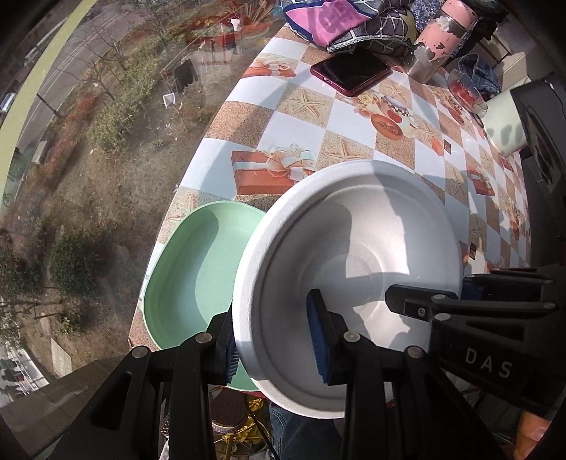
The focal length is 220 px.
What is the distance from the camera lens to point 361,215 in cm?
11.6

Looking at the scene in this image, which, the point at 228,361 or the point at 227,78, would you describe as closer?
the point at 228,361

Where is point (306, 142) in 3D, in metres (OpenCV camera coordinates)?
(0.026, -0.088, 0.182)

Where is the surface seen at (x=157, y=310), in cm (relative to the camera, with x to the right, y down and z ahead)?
(-8.5, 4.9, 13.0)

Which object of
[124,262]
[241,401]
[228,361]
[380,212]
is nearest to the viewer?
[228,361]

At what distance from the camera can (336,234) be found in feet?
0.405

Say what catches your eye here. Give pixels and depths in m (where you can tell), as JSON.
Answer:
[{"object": "white foam bowl", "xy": [353, 241], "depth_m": 0.127}, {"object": "pink flaking tumbler", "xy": [442, 35]}, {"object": "glass dish", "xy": [465, 92]}, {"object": "mint green plate", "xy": [191, 276], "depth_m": 0.149}, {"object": "dark red phone", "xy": [350, 72], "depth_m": 0.198}]

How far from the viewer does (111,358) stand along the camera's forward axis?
27.15 inches

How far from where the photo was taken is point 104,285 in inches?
29.72

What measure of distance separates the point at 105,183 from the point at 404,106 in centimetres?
125.3

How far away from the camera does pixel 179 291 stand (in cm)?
14.5

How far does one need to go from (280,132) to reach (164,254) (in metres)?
0.143

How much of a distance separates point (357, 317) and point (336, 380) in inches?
3.14

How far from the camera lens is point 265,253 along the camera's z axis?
0.087 metres

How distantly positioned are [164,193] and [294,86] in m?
0.818

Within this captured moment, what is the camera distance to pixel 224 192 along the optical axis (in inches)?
6.69

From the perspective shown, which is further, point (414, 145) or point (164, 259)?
point (414, 145)

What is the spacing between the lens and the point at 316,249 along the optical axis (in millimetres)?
124
